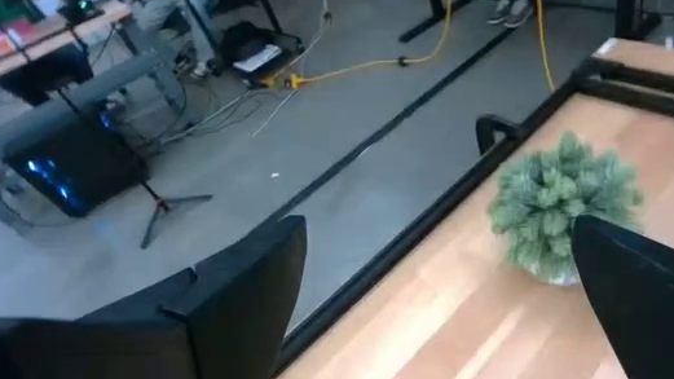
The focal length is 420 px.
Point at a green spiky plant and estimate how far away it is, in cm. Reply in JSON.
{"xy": [562, 184], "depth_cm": 38.2}
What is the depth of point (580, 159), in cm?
41.8
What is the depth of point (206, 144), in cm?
283.8
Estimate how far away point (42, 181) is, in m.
2.406
